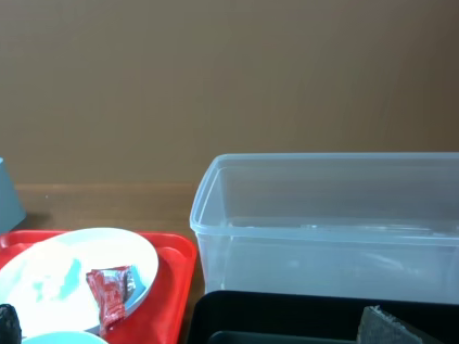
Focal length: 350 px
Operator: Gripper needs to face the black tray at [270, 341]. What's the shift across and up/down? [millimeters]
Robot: 72 right; 176 down
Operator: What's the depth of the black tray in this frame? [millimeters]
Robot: 310
